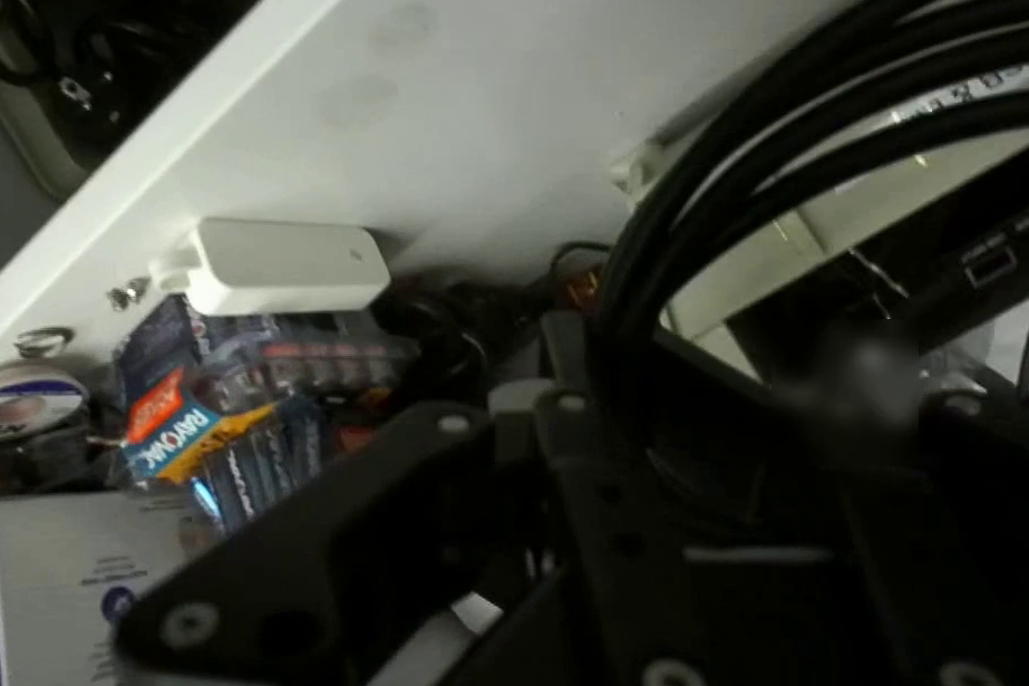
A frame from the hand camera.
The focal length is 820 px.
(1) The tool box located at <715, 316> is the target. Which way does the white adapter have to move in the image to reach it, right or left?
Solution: right
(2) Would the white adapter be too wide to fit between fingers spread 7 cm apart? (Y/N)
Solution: N
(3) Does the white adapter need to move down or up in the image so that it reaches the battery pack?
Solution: down
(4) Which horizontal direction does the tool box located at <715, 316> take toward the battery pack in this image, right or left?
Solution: left
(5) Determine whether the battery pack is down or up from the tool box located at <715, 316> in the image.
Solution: down
